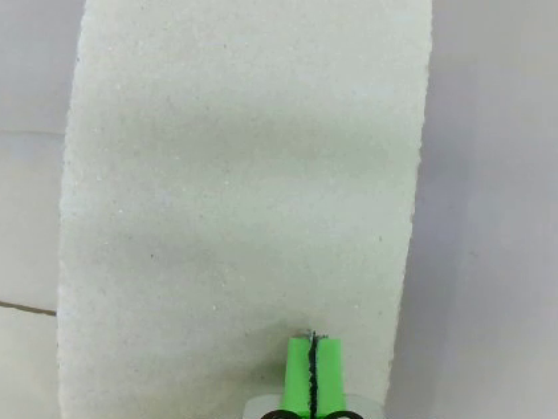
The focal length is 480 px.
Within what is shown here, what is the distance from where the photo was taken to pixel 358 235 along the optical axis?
13.4 centimetres

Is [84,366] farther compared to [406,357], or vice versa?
[406,357]

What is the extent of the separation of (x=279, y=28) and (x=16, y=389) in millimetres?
242

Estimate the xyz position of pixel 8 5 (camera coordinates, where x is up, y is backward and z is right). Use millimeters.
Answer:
(116, -225, -152)

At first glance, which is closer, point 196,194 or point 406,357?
point 196,194

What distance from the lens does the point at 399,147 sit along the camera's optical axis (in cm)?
13.1

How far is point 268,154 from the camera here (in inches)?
5.10

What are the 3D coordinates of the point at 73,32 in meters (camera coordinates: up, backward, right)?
(0.093, -0.225, -0.107)

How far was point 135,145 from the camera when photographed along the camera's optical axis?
0.415 ft

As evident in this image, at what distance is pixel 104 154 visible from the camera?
126 millimetres

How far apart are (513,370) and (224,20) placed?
22.8 centimetres

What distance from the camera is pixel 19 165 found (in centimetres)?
23.0

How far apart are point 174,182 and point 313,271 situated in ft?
0.15

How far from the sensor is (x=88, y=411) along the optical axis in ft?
0.43

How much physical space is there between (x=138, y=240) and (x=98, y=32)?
0.06 meters

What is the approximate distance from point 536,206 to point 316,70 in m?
0.16

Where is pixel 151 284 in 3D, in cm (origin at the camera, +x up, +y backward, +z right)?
(-2.1, -13.1, -3.6)

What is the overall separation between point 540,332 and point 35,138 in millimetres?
291

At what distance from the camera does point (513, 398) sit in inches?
9.22

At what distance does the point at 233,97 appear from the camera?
0.417 feet

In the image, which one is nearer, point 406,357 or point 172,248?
point 172,248
